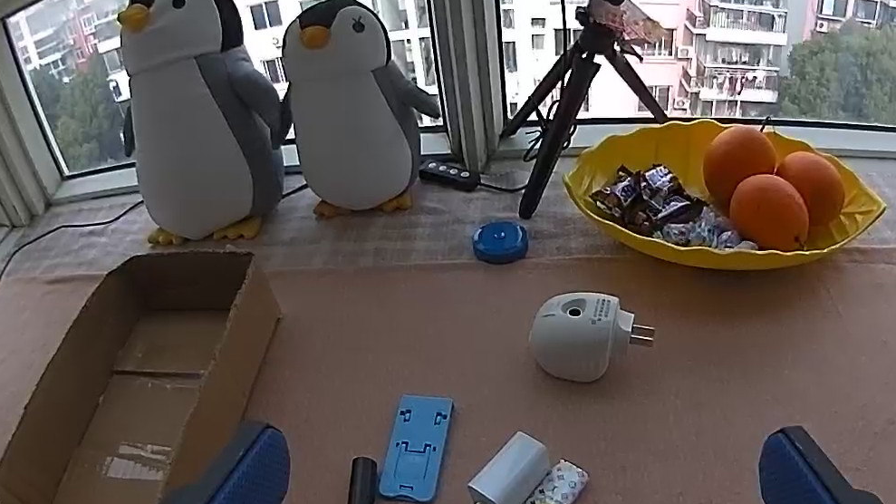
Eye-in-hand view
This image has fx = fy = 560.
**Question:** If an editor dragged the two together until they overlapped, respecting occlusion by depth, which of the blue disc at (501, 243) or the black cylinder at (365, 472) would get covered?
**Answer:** The blue disc.

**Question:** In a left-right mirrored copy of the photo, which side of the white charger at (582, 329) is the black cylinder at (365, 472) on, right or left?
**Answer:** Right.

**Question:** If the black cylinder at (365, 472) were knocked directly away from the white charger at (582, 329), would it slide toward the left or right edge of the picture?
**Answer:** Left.

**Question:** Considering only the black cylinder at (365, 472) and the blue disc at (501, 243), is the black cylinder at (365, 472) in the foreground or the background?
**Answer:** The foreground.

